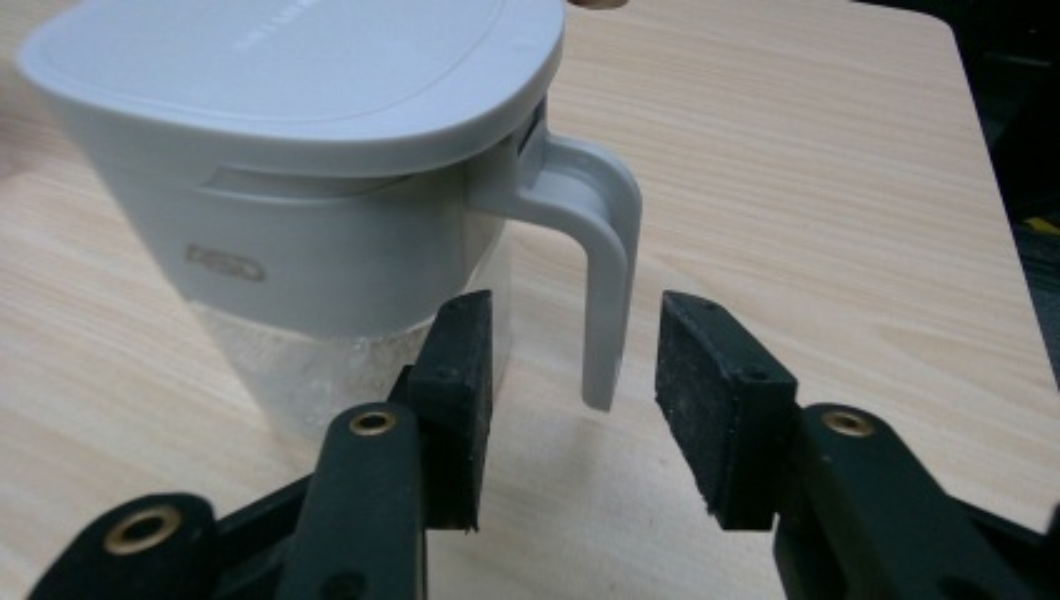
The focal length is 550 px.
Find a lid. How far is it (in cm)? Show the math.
Pixel: (406, 78)
Endpoints: (41, 85), (546, 85)
Size in pixels = 546 - 41 = 505 px
Physical size ≈ 7.7 cm
Depth = focal length × physical size / size in pixels = 550 × 7.7 / 505 = 8.4 cm
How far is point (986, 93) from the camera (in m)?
1.008
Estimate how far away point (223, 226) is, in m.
0.090
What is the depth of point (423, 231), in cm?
10.0
